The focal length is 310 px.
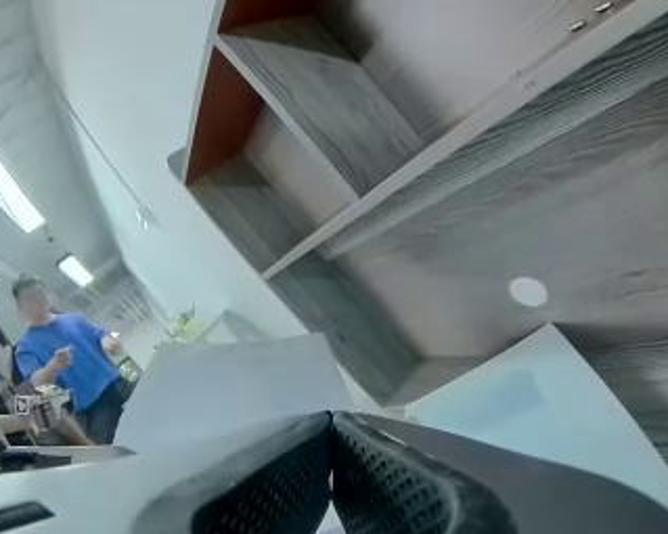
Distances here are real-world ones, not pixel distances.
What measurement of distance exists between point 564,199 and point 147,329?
4196 mm

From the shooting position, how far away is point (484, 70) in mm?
246

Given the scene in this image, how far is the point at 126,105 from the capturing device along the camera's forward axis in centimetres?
83.1

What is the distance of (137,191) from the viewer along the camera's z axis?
1294 mm

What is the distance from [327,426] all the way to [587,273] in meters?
0.35

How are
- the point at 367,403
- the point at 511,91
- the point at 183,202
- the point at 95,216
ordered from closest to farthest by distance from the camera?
1. the point at 511,91
2. the point at 367,403
3. the point at 183,202
4. the point at 95,216

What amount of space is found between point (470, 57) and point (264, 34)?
0.20 m

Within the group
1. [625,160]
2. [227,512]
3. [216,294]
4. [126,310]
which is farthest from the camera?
[126,310]

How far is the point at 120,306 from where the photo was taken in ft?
11.36

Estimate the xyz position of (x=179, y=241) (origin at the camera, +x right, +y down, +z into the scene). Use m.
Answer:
(-0.680, -0.109, 1.309)

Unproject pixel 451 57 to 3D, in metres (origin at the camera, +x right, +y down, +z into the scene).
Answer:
(0.111, -0.199, 0.257)

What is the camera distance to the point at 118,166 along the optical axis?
1.29 metres

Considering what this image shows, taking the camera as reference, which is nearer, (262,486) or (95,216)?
(262,486)

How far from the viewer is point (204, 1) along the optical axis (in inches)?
15.34

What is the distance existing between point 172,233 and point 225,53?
1198 millimetres

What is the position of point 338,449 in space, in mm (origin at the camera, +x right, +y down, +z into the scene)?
(1, 61, 98)

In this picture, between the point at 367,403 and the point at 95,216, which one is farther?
the point at 95,216

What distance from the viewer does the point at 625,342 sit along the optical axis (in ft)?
0.98

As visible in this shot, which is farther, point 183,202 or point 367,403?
point 183,202

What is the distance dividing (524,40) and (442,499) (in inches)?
12.39

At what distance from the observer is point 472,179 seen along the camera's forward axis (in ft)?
1.03

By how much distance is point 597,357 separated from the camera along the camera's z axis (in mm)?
326

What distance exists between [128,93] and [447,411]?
111.5cm
